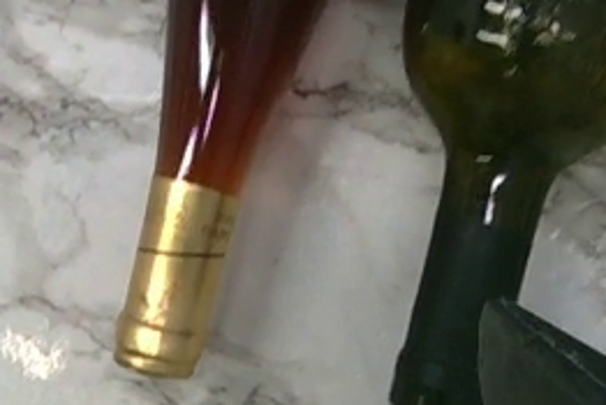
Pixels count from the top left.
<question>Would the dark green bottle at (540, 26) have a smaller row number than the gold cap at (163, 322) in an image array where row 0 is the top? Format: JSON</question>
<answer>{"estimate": "yes"}</answer>
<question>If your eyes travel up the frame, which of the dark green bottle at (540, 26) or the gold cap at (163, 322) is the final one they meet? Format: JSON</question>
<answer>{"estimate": "the dark green bottle"}</answer>
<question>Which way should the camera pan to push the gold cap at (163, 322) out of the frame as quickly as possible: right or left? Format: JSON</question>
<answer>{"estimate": "right"}</answer>
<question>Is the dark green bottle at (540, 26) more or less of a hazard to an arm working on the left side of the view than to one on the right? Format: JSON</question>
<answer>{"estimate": "less"}</answer>
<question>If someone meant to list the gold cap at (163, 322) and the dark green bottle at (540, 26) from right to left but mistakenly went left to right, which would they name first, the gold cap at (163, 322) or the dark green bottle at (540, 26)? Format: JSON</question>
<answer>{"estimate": "the gold cap"}</answer>
